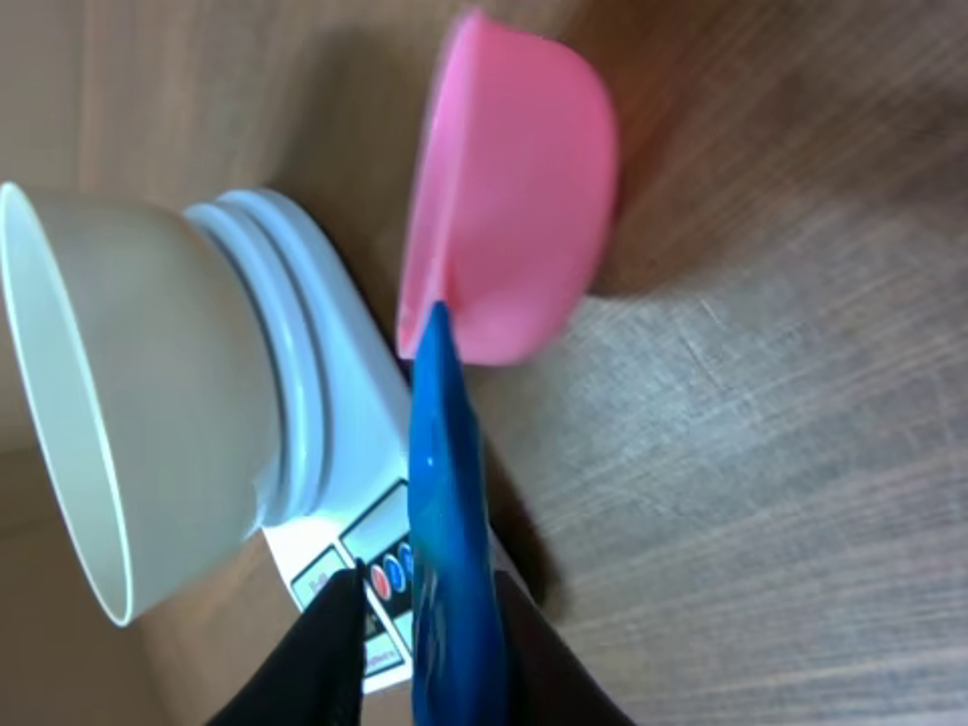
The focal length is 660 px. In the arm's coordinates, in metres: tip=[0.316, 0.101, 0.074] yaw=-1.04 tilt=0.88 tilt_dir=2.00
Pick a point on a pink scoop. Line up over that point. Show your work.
Pink scoop: at (515, 194)
Going straight down, the gripper lands at: (723, 432)
Offset right in the image ≈ -0.031 m
Offset up in the image ≈ 0.052 m
Image right, in the arm's axes = (cos(yaw), sin(yaw)) = (cos(-1.04), sin(-1.04)) = (0.506, -0.862)
Image up, in the arm's axes = (-sin(yaw), cos(yaw)) = (0.862, 0.506)
Move = offset right × image right + offset up × image up = -0.031 × (0.506, -0.862) + 0.052 × (0.862, 0.506) = (0.029, 0.053) m
Goal = tip + move = (0.316, 0.101) + (0.029, 0.053) = (0.345, 0.154) m
Distance to move = √(0.029² + 0.053²) = 0.060 m
Lined up already (within 0.02 m)? 0.060 ≥ 0.02, so no
